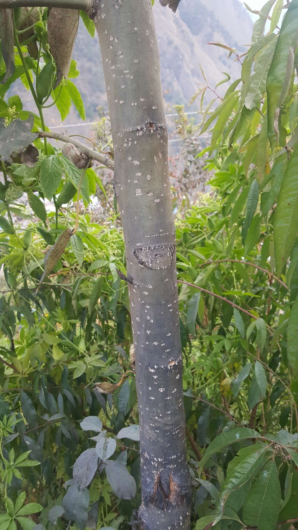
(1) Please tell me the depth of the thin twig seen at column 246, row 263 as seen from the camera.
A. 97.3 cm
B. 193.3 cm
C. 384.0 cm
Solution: A
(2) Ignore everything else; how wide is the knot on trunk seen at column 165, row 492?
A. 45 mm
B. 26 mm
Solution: A
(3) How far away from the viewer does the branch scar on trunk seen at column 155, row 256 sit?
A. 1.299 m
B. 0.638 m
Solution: B
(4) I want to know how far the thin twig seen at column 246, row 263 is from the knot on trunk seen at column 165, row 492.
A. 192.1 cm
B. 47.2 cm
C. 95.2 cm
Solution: B
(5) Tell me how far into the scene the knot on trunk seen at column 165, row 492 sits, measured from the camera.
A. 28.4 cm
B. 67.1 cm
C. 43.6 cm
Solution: B
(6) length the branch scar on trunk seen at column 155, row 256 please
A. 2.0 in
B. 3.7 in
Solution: A
